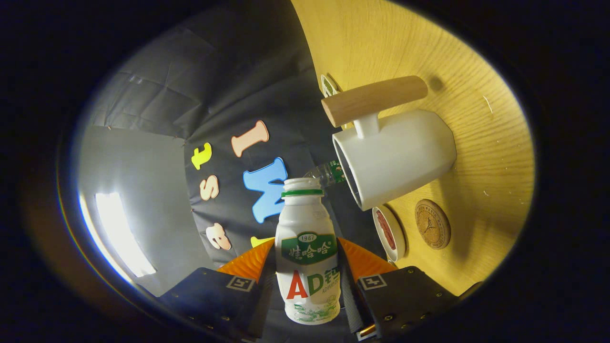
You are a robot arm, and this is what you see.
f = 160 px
From where the picture was taken, the cup at (395, 157) is about 121 millimetres away.
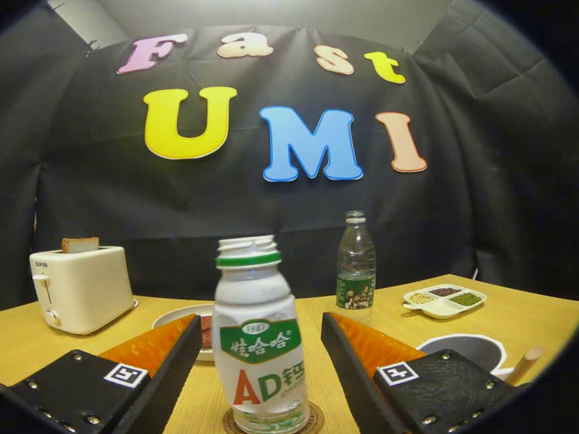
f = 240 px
From where the picture was taken, the bottle at (259, 338) is about 108 millimetres away.
